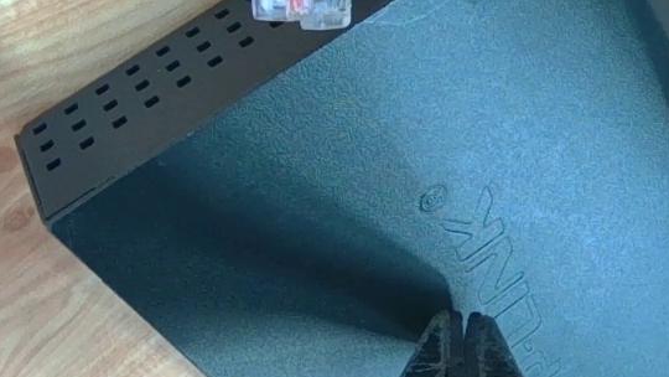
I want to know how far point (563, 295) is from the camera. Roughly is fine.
16 centimeters

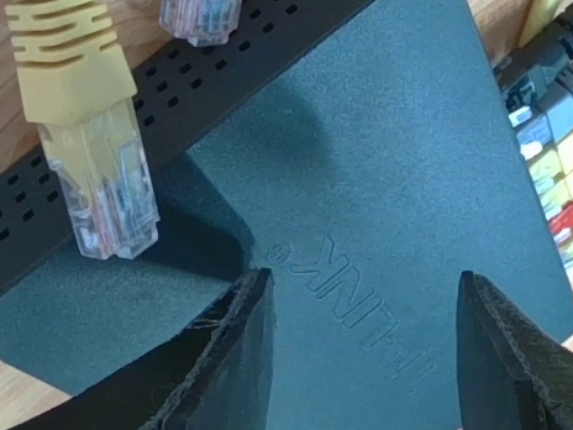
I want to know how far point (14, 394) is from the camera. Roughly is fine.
18 centimeters

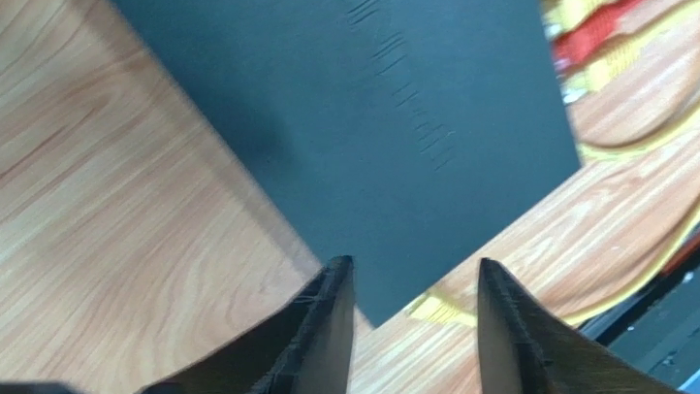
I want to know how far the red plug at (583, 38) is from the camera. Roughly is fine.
21 centimeters

